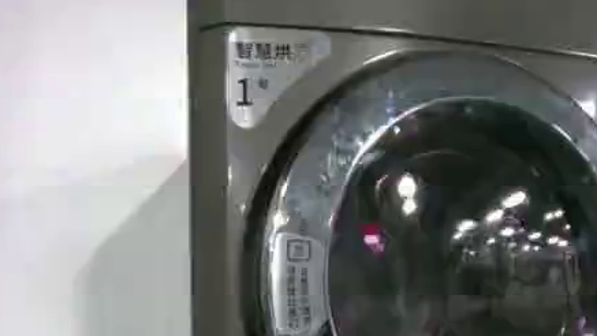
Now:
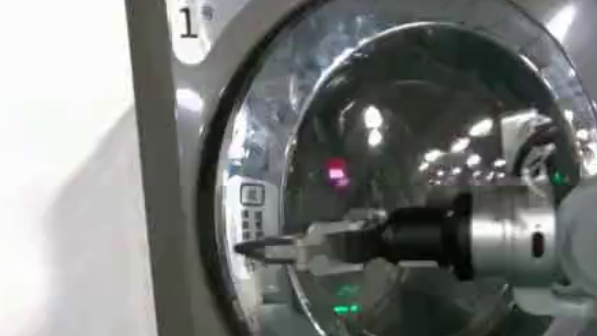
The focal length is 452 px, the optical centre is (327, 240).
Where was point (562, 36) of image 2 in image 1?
[594, 113]
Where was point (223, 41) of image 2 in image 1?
[275, 109]
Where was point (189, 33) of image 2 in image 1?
[244, 101]
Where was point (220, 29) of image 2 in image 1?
[273, 98]
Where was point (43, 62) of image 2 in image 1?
[98, 132]
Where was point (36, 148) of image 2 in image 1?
[81, 209]
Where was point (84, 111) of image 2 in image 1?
[129, 177]
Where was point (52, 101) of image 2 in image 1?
[102, 168]
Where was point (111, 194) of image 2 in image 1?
[146, 256]
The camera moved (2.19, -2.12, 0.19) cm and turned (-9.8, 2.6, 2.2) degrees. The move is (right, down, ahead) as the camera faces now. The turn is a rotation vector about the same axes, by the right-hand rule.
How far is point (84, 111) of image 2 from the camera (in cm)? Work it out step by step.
In image 1: (129, 177)
Lens distortion: small
With the camera's turn undone = (129, 177) rotated by (9.8, -2.6, -2.2) degrees = (92, 102)
Parallax in y = 102 - 111 = -9 px, too small to triangulate
Depth ~ 114.2 cm
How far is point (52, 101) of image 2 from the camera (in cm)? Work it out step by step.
In image 1: (102, 168)
Lens distortion: small
With the camera's turn undone = (102, 168) rotated by (9.8, -2.6, -2.2) degrees = (61, 93)
Parallax in x = 61 - 52 = 9 px, too small to triangulate
Depth ~ 111.2 cm
